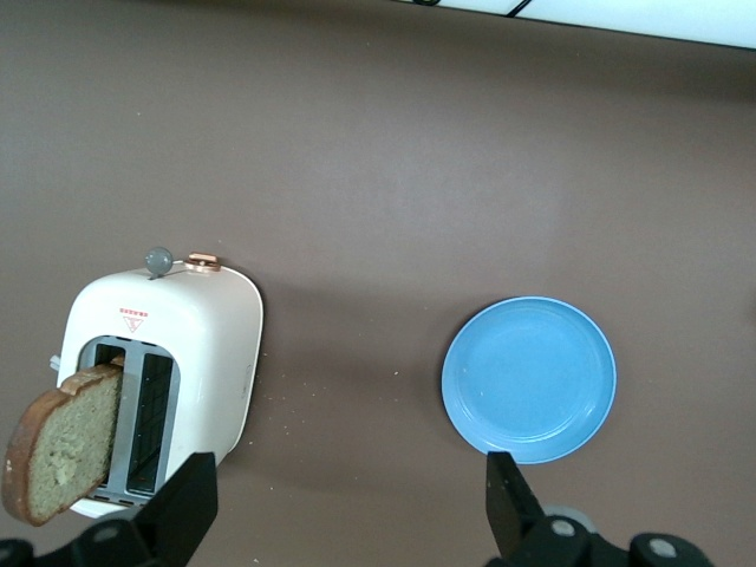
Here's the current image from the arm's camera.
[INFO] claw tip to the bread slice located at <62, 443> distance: 11.6 in
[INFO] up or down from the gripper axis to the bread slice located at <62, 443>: Down
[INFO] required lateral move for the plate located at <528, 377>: Right
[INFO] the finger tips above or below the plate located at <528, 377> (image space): Below
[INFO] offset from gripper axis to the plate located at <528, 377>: 7.2 in to the right / 3.0 in down
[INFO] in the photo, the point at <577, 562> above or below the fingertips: Below
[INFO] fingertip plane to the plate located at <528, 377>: 14.5 in
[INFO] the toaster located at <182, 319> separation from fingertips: 10.4 in
